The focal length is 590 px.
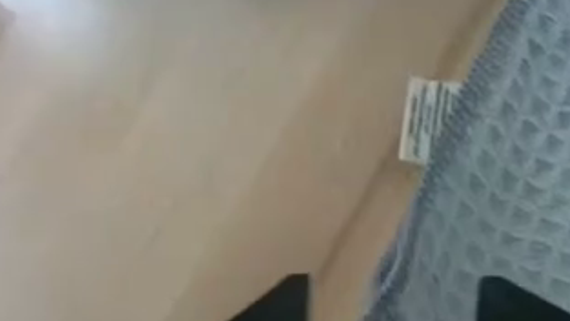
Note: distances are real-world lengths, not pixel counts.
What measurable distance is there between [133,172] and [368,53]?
80 millimetres

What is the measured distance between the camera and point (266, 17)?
0.19m

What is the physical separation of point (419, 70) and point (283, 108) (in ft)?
0.14

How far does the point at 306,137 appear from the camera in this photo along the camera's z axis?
17.3cm

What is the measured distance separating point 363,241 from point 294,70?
56 mm

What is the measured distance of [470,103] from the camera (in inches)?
6.31

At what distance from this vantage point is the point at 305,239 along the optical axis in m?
0.17

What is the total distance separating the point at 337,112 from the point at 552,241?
2.71 inches

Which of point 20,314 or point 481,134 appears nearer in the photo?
point 481,134

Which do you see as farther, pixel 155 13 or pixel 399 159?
pixel 155 13

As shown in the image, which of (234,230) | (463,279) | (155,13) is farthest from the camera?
(155,13)

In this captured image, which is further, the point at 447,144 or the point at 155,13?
the point at 155,13

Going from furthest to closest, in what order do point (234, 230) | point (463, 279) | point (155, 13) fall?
1. point (155, 13)
2. point (234, 230)
3. point (463, 279)

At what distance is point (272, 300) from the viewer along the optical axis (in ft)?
0.30

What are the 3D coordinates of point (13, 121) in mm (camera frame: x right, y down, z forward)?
(-90, -13, 207)

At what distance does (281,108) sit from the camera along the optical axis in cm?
17.8

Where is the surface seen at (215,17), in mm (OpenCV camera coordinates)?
(-21, -45, 193)

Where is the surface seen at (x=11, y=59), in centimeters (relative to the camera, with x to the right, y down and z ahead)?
(-9.3, -3.4, 21.5)

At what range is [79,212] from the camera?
19.0 centimetres

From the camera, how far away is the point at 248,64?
0.18 metres

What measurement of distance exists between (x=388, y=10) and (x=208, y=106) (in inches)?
2.43

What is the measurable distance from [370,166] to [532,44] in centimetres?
5.6

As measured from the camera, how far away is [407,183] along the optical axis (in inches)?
6.29
